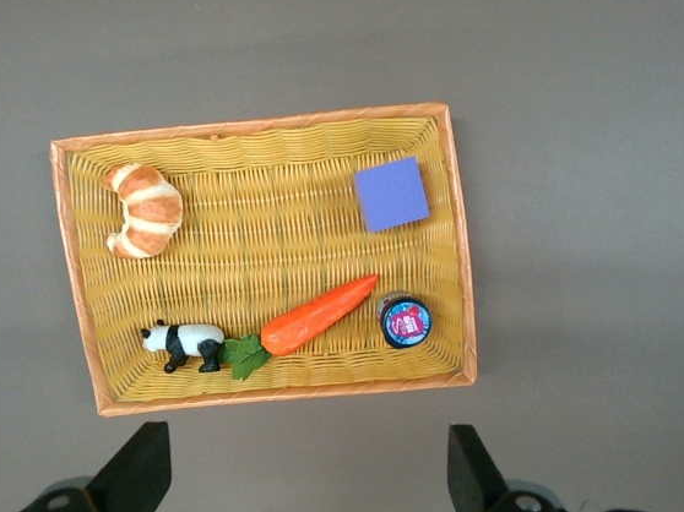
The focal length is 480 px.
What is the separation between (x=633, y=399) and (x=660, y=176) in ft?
0.841

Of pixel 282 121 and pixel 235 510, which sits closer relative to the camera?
pixel 282 121

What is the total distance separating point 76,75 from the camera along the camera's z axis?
521mm

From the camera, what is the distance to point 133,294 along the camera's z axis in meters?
0.527

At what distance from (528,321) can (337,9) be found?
0.405 meters

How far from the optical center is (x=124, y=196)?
1.587ft

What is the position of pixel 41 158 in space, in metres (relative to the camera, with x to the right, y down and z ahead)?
(-0.335, -0.108, 0.526)

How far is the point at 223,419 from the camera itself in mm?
544

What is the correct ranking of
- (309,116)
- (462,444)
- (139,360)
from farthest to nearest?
1. (139,360)
2. (309,116)
3. (462,444)

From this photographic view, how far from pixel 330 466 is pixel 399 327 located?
21.5 cm

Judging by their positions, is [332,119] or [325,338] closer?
[332,119]

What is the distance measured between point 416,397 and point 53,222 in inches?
18.02

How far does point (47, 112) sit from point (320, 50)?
30.8cm

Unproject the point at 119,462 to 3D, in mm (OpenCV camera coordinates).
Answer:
(-59, 55, 122)

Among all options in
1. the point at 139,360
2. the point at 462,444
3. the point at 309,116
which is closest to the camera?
the point at 462,444

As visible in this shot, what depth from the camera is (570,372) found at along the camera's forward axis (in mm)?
542

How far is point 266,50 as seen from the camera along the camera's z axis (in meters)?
0.521

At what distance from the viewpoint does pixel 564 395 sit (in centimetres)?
54.4

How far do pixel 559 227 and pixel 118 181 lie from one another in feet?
1.566

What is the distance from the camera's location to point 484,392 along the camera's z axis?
54.3 cm

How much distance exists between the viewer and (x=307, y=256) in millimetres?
530

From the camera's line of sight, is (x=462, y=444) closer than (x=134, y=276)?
Yes

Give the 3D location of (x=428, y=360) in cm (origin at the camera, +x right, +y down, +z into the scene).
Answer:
(9.3, 11.3, 50.8)
